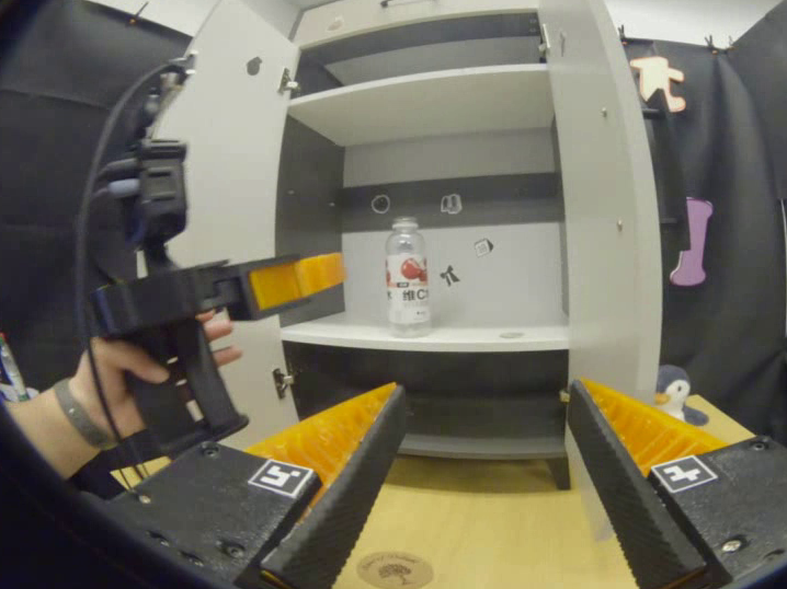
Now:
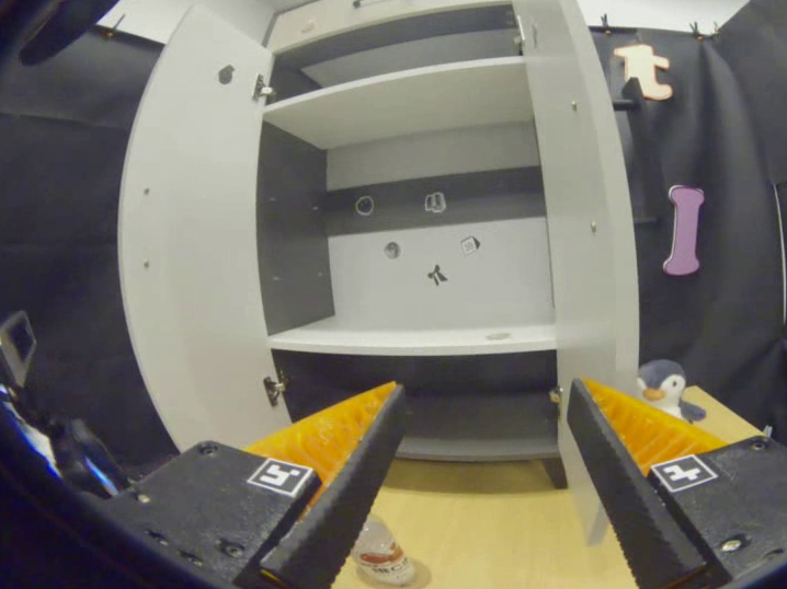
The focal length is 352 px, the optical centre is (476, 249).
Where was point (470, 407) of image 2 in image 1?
[476, 408]
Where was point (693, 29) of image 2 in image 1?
[708, 42]
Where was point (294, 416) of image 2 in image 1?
[299, 412]
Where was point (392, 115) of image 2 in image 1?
[415, 116]
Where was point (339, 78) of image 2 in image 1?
[361, 76]
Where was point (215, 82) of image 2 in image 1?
[243, 73]
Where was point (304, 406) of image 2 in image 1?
[307, 404]
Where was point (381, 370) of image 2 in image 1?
[392, 366]
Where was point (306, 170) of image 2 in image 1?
[324, 166]
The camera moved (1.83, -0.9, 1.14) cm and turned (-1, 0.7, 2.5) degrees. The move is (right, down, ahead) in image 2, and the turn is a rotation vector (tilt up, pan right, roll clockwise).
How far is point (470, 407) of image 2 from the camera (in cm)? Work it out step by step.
Same point in image 1: (476, 408)
Lens distortion: too large to triangulate
Estimated depth ≈ 67.5 cm
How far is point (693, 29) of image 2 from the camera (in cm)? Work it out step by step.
Same point in image 1: (708, 42)
Lens distortion: too large to triangulate
Estimated depth ≈ 83.7 cm
